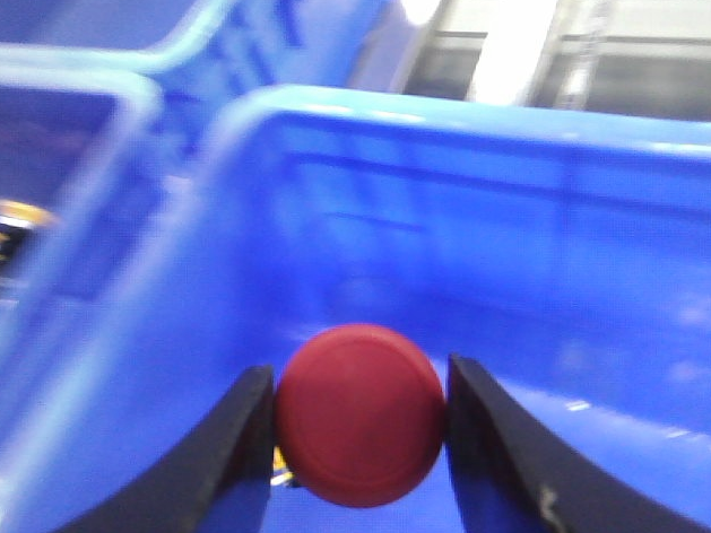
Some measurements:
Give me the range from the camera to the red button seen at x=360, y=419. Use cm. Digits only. 10.8
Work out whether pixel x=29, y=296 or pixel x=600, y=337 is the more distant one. pixel x=600, y=337
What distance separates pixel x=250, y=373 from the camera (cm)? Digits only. 10.9
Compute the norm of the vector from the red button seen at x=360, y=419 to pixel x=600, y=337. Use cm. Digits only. 23.7
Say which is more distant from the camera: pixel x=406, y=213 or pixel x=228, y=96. pixel x=228, y=96
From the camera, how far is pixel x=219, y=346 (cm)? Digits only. 25.1
